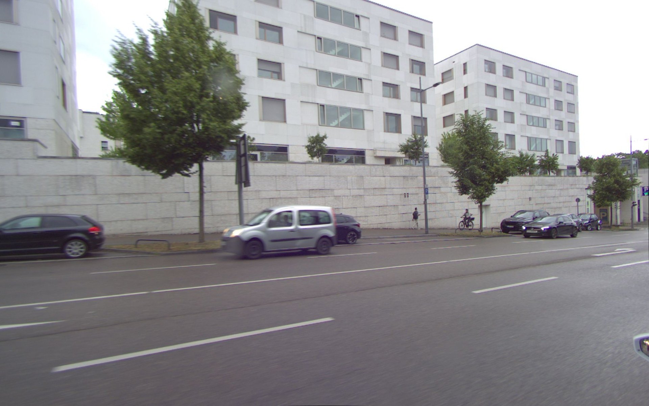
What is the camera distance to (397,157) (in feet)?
94.7

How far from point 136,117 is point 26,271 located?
609 centimetres

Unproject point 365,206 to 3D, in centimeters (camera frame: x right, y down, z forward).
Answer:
(303, 11, 2628)

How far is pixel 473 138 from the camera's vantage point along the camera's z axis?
74.0 ft

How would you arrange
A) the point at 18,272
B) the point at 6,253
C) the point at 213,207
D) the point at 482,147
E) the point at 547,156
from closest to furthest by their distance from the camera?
the point at 18,272, the point at 6,253, the point at 213,207, the point at 482,147, the point at 547,156

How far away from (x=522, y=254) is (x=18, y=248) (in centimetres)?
1638

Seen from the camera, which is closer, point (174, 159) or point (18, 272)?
point (18, 272)

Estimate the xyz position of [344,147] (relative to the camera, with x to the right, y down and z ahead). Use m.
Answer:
(1.67, -5.18, 31.11)

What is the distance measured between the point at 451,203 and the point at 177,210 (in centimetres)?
2385

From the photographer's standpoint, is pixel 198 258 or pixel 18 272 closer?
pixel 18 272

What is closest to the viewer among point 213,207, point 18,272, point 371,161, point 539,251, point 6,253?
point 18,272

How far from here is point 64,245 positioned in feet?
35.1

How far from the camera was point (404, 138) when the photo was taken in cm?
3506

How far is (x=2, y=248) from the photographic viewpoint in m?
10.0

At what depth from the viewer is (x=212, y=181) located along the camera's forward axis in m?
20.3

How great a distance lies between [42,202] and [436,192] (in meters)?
27.8

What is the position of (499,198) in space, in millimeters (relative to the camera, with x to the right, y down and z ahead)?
(18348, -702, 35357)

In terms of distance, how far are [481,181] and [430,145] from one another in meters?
16.2

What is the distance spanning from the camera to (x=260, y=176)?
71.6ft

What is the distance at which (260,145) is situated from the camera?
27047 millimetres

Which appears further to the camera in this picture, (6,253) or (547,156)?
(547,156)

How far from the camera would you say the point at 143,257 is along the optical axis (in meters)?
11.0

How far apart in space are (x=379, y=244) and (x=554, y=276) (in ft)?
27.4
